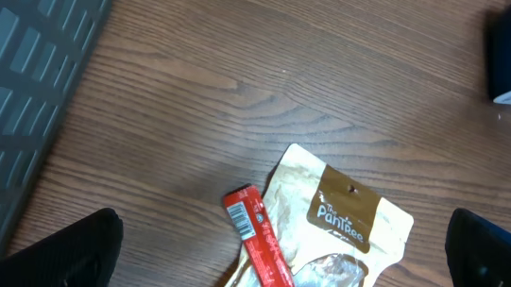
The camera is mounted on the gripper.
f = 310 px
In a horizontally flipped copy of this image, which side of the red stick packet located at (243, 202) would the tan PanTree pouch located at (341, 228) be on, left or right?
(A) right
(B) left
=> (B)
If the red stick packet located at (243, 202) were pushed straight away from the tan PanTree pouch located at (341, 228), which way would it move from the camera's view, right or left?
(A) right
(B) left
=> (B)
